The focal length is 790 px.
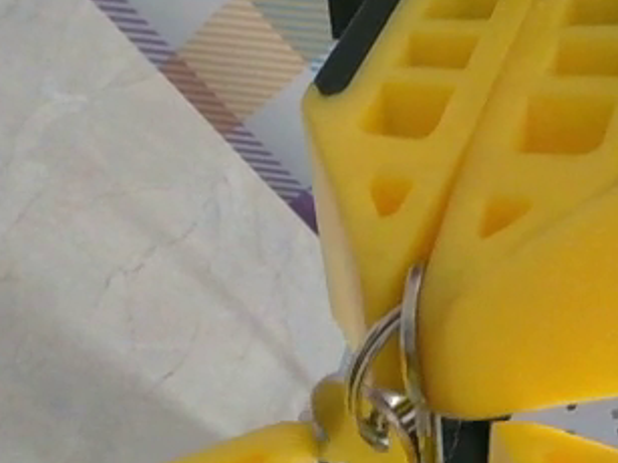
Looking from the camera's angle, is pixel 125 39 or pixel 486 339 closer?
pixel 486 339

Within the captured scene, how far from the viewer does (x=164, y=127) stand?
63.0 centimetres

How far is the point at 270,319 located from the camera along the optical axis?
1.980 ft

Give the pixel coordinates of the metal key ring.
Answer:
(375,379)

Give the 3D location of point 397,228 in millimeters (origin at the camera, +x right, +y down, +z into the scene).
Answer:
(9, 0, 81)

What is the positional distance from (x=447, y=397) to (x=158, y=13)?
0.677 meters

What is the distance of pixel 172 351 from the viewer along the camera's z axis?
0.518 metres

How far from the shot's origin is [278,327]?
604 mm

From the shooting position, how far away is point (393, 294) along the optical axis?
0.079 meters

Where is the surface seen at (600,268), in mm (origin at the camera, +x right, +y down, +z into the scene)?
(30, 4, 78)

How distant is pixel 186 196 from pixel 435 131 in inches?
20.78

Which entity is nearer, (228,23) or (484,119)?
(484,119)

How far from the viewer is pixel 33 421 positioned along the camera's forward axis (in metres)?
0.426

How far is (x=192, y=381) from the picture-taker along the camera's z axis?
0.517 m

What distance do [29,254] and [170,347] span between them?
10.3 cm

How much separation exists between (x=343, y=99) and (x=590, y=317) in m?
0.040

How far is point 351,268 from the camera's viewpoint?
0.086 metres

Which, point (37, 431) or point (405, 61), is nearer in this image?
point (405, 61)
